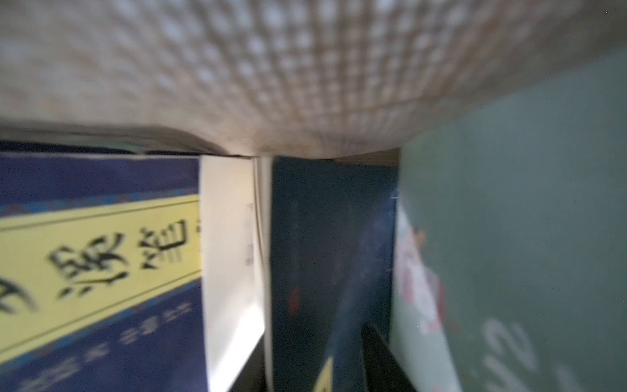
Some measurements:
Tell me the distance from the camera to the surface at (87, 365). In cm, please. The depth of the surface at (87, 365) is 7.3 cm.
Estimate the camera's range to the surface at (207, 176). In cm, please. Seen from the camera, the surface at (207, 176) lies at a depth of 10.3 cm.
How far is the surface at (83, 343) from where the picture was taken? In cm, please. As far as I can tell, the surface at (83, 343) is 7.2 cm from the camera.
